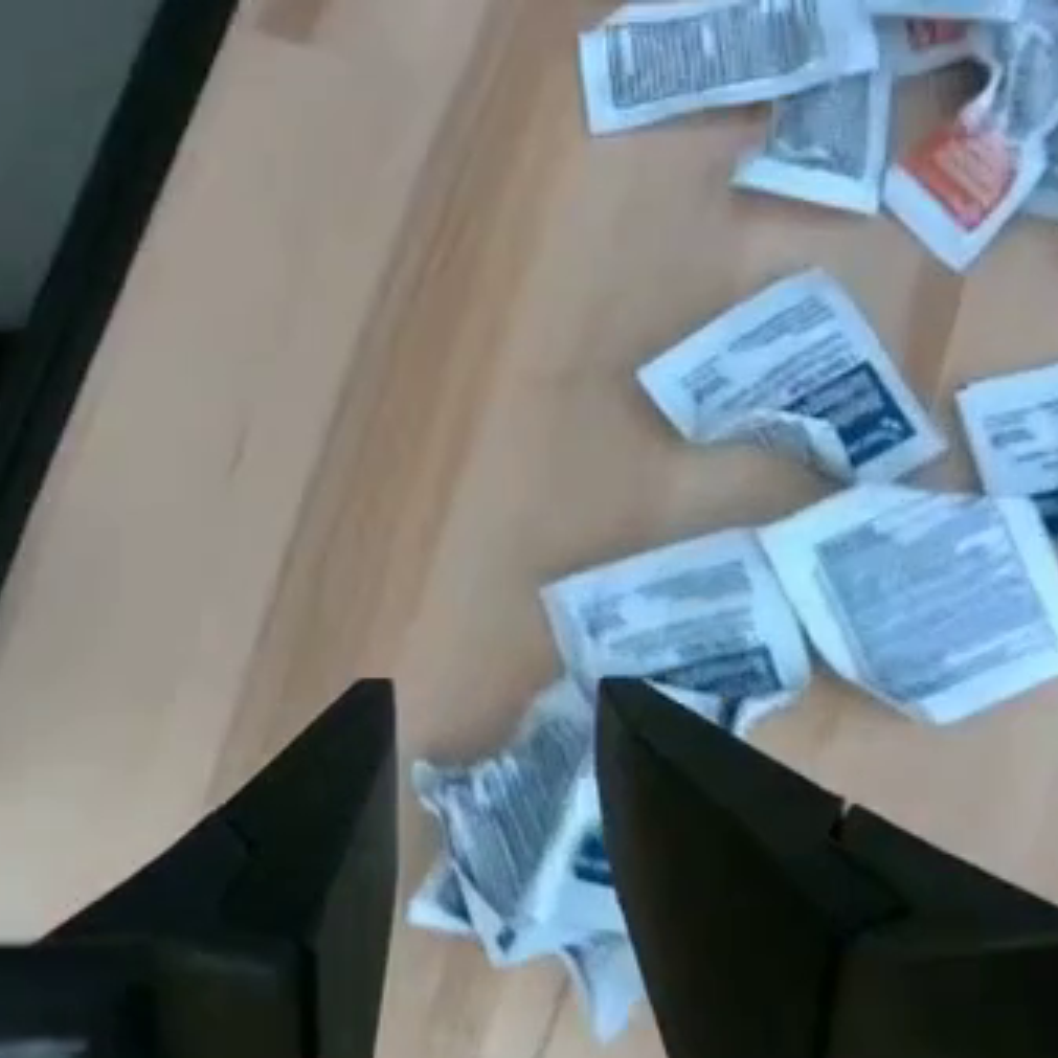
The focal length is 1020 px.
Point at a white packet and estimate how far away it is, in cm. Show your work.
Position in the image: (924, 585)
Edge pixels: (814, 643), (1050, 540)
Apparent span = √((1050 - 814)² + (643 - 540)²) = 257 px
Real span ≈ 5.0 cm
Depth = focal length · real span / apparent span = 1020 · 5.0 / 257 = 19.8 cm
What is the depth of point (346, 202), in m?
0.24
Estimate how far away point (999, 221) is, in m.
0.21
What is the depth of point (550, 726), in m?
0.21
